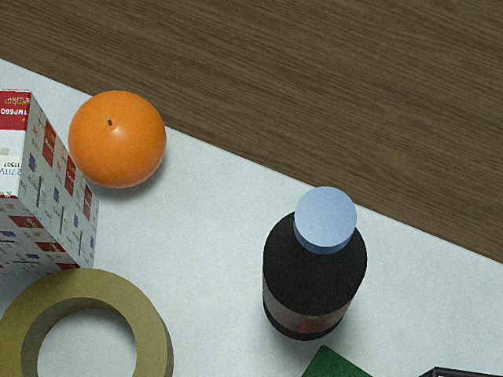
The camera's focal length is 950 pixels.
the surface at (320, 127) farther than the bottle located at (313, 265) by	119.3 centimeters
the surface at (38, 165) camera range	51.3 centimeters
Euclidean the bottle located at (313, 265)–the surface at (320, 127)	120.6 centimeters
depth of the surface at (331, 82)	170.9 centimeters
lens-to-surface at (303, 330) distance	61.7 centimeters
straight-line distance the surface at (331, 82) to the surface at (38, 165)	123.7 centimeters
